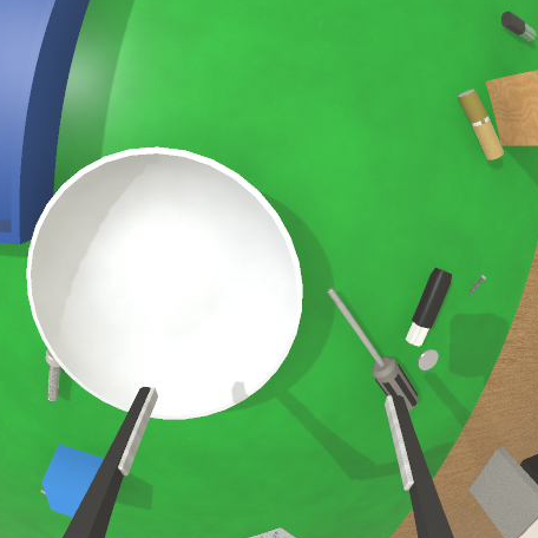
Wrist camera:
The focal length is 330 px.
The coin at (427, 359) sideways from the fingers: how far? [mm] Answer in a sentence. The side offset from the fingertips to the coin at (427, 359) works out to 115 millimeters to the right.
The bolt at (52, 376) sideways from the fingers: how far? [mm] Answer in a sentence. The side offset from the fingertips to the bolt at (52, 376) works out to 156 millimeters to the left.
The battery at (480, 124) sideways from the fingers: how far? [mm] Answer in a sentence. The side offset from the fingertips to the battery at (480, 124) works out to 134 millimeters to the right.
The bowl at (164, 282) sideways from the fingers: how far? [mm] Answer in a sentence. The side offset from the fingertips to the bowl at (164, 282) works out to 65 millimeters to the left.
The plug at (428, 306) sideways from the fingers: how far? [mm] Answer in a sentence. The side offset from the fingertips to the plug at (428, 306) works out to 102 millimeters to the right.
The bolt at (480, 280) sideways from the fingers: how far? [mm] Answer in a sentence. The side offset from the fingertips to the bolt at (480, 280) works out to 154 millimeters to the right.
